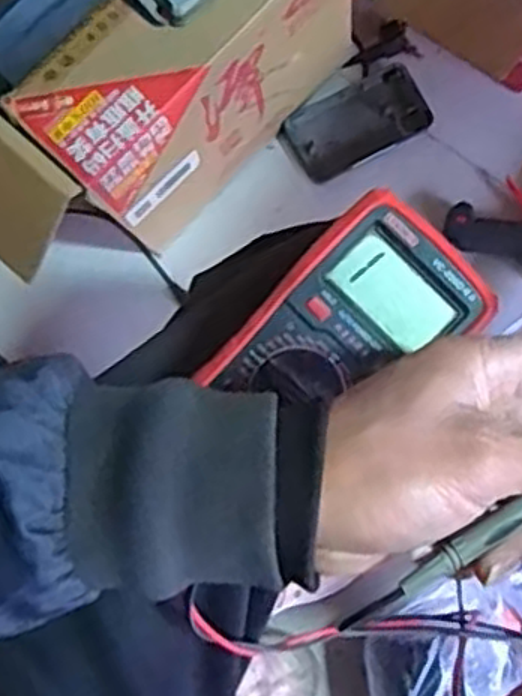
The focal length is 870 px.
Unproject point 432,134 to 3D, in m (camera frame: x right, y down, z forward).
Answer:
(0.190, -0.238, 0.935)

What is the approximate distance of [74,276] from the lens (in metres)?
0.996

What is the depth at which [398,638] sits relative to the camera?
864mm

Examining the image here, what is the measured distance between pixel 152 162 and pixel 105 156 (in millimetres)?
66

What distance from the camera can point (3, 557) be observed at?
30.3 cm

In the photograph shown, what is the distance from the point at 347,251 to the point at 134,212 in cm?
41.4

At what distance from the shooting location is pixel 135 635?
19.36 inches

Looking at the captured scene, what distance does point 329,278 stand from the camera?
433mm

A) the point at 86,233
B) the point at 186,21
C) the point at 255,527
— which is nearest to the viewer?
the point at 255,527

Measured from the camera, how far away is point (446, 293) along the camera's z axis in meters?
0.433

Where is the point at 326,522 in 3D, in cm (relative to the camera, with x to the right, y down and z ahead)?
(2.2, 5.7, 29.5)

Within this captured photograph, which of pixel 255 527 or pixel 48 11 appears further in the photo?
pixel 48 11

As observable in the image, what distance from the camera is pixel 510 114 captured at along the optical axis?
940mm

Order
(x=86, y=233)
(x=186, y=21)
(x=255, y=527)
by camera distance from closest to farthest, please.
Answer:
(x=255, y=527) → (x=186, y=21) → (x=86, y=233)

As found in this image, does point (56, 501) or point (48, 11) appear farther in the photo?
point (48, 11)

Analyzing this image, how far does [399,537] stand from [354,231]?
18.1 centimetres

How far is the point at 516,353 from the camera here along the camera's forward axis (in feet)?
1.083

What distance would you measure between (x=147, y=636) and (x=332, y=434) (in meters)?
0.239

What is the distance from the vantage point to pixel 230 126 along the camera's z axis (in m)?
0.823

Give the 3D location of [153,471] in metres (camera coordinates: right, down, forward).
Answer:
(-0.035, 0.040, 0.304)

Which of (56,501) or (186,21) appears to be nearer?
(56,501)

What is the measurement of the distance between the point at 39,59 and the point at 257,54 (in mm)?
181

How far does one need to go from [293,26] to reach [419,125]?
0.236 m
